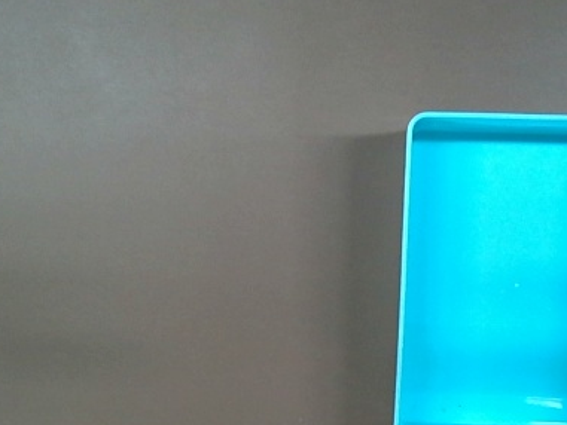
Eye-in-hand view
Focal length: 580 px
> Depth to the point at x=116, y=336, please. Roughly is fine.
About 61 centimetres
> How far into the scene is the point at x=218, y=183, counting from the camera? Roughly is fine.
About 58 centimetres
> At what distance from the camera does the point at x=52, y=192 appear? Roughly is fine.
About 60 centimetres
> please estimate depth for the point at x=387, y=12
Roughly is fine.
About 54 centimetres
